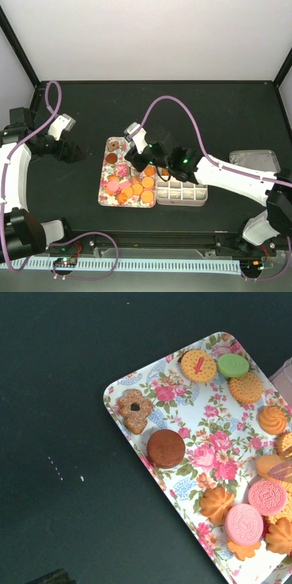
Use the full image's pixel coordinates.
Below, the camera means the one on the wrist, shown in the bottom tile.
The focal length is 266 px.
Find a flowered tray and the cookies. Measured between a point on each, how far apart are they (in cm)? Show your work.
Flowered tray: pixel (216, 441), depth ≈ 33.4 cm
Cookies: pixel (267, 498), depth ≈ 30.6 cm
Gap across the image ≈ 8.6 cm
Depth gap = 33.4 - 30.6 = 2.8 cm
Distance = √(gap across the image² + depth gap²) = √(8.6² + 2.8²) = 9.0 cm
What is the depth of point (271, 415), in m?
0.36
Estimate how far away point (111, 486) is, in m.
0.29
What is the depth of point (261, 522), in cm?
29.6
